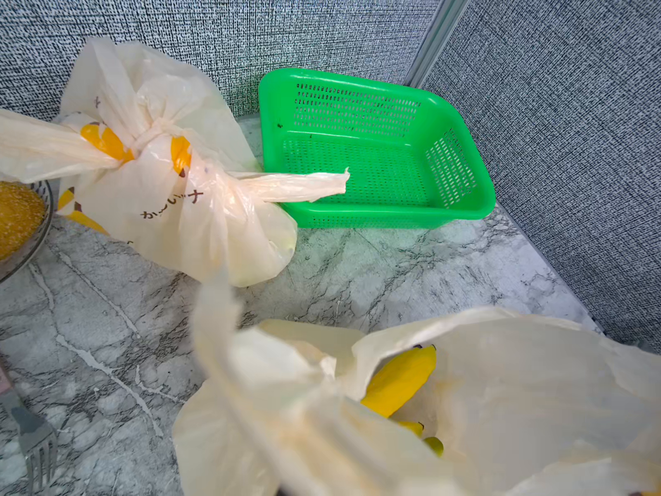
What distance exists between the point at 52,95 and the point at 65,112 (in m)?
0.23

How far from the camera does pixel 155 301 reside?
0.33 metres

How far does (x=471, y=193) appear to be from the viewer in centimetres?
48.2

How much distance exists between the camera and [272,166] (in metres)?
0.35

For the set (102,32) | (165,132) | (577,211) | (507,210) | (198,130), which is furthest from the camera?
(507,210)

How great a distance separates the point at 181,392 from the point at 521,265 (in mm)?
599

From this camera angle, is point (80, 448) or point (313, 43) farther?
point (313, 43)

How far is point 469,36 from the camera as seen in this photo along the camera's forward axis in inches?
23.99

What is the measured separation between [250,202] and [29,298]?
0.29m

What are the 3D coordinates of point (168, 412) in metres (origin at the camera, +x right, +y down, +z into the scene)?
(-0.175, 0.166, 0.286)

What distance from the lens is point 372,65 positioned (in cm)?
63.5

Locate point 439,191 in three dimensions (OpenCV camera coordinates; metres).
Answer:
(0.206, -0.099, 0.542)

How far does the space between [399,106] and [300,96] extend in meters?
0.19

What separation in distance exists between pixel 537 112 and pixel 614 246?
278mm

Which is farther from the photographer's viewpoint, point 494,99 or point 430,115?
point 494,99

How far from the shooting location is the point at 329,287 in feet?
1.33

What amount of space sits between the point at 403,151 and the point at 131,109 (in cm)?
50.0

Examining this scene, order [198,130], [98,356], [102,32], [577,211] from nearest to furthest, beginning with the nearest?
1. [198,130]
2. [98,356]
3. [102,32]
4. [577,211]

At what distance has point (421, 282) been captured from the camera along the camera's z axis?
0.46 metres

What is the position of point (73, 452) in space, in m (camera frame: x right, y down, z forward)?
(-0.248, 0.184, 0.249)

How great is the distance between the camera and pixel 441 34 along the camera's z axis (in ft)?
2.10

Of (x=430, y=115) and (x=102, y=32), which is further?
(x=430, y=115)

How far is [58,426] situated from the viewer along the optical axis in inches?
9.97
